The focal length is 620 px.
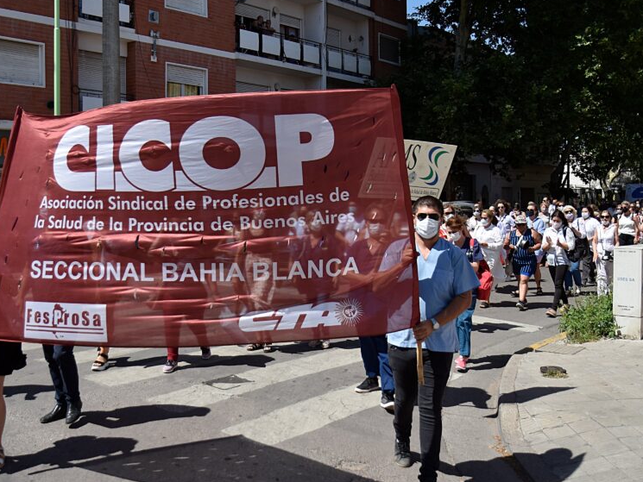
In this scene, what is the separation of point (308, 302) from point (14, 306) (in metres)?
1.88

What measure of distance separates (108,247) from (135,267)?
0.22 metres

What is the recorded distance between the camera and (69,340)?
370 centimetres

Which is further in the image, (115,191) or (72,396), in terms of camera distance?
(72,396)

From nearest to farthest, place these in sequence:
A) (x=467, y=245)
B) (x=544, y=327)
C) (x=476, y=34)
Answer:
(x=467, y=245), (x=544, y=327), (x=476, y=34)

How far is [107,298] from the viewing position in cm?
374

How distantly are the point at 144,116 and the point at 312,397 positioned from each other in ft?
10.7

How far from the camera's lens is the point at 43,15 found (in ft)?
58.8

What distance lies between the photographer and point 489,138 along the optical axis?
76.8 ft

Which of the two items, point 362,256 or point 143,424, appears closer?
point 362,256

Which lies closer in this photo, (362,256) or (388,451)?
(362,256)

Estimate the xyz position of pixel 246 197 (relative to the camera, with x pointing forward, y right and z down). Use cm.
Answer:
(376, -46, -26)

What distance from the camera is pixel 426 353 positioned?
3962 mm

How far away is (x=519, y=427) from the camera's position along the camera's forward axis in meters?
5.12

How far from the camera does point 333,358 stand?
7.48 meters

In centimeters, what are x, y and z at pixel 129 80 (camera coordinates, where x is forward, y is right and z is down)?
(2027, -642, -538)

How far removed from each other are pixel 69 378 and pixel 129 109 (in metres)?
2.51

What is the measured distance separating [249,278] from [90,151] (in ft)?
4.50

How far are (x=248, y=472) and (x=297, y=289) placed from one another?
1485mm

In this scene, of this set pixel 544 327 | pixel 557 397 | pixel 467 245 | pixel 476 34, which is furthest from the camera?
pixel 476 34

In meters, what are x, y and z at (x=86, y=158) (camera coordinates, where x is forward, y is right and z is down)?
(3.92, -1.53, -0.54)

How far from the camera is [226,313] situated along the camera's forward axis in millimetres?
3669

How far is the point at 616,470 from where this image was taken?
4199mm
